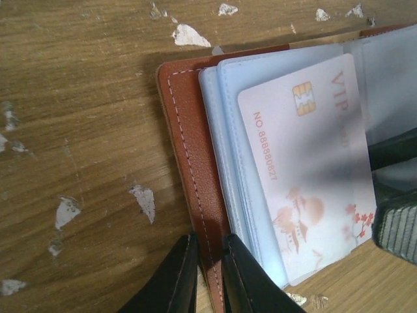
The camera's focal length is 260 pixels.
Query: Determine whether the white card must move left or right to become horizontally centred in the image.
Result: Left
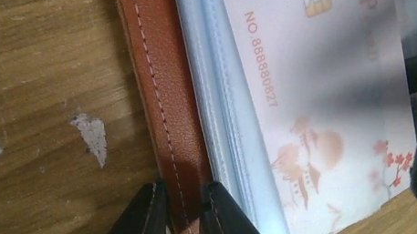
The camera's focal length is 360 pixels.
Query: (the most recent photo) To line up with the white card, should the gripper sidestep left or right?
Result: Right
